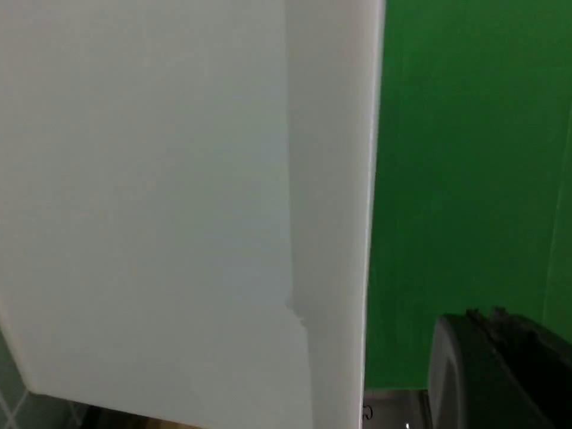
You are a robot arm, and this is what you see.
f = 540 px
What is the depth value of the spot at pixel column 81, row 53? Round it.

14 cm

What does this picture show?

It shows a close view of a big white panel beside a green surface, with a dark object at the bottom right.

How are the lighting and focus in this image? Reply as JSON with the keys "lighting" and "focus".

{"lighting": "dim", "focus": "soft"}

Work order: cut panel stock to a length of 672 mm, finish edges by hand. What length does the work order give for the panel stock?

672 mm

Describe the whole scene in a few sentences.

A large, plain white panel fills the left and middle of the view, with a lighter strip along its right side. To the right of it is a flat green surface, and a dark, blurry object sits in the lower right corner. A bit of grey-green surface with pale lines shows at the lower left.

Please compare the spot at pixel column 490, row 323 and the spot at pixel column 86, row 125 and say which is nearer to the camera.

The spot at pixel column 490, row 323

From the camera, how far is the white box wall at column 136, row 179? Round it.

16 cm

